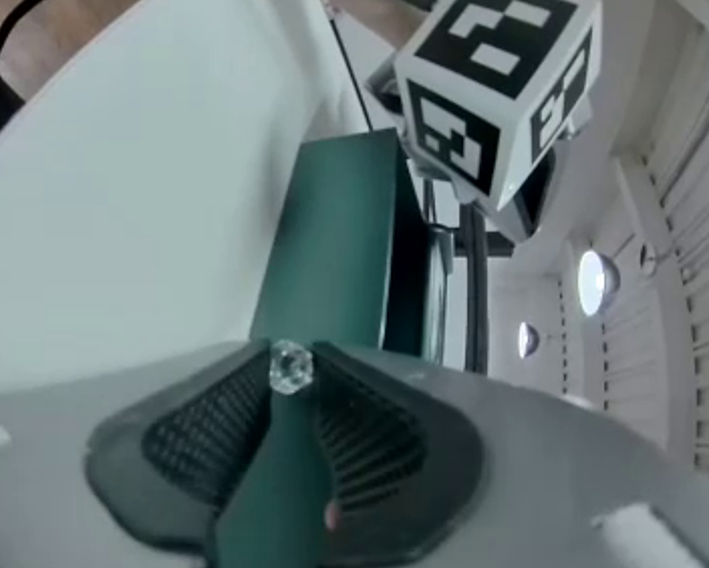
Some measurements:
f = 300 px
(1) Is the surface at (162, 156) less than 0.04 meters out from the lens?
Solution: No.
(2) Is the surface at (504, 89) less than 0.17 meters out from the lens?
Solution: Yes.
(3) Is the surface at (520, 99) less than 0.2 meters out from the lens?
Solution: Yes.
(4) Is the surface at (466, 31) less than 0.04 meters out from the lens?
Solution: No.
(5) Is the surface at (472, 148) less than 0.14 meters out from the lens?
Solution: Yes.
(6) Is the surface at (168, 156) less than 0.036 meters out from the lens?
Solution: No.
